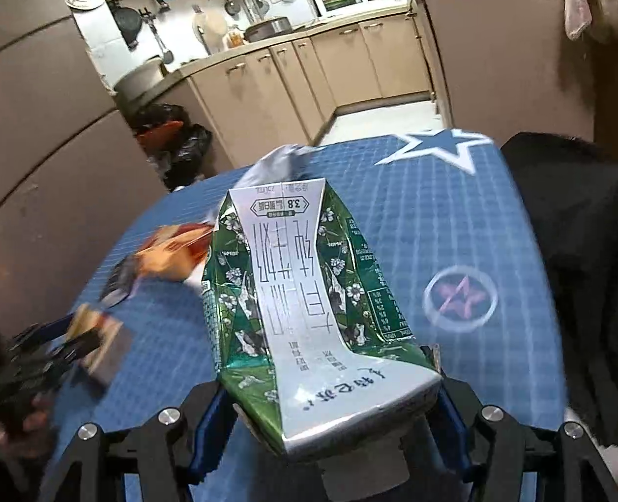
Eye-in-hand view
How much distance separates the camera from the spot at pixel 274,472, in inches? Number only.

4.5

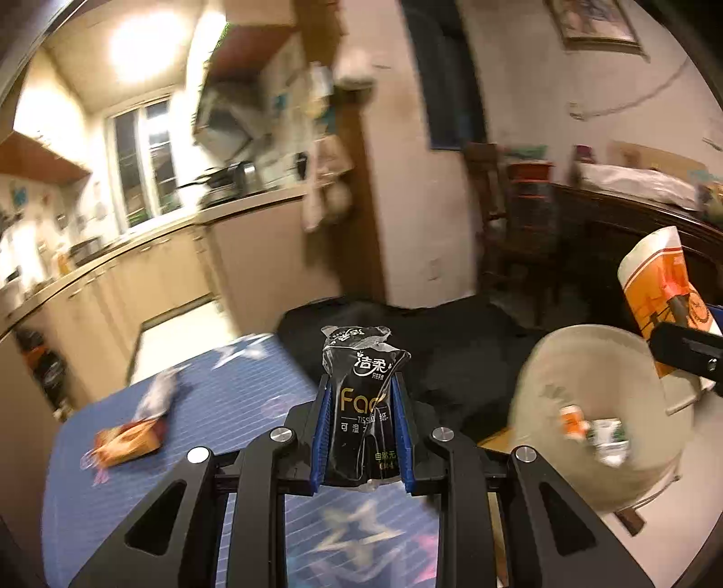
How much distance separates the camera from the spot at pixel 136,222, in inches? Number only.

80.5

